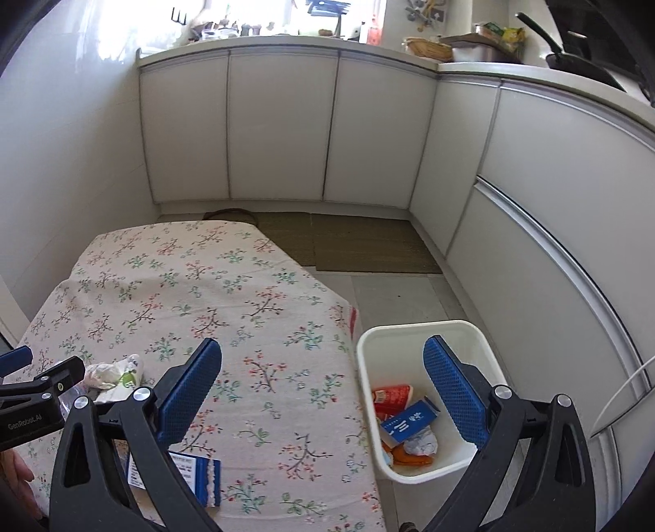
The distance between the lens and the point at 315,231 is 1031 mm.
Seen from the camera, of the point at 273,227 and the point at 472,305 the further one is the point at 273,227.
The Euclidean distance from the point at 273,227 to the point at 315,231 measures 179 mm.
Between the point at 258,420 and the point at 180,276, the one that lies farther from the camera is the point at 180,276.
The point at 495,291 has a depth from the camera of 563 mm.
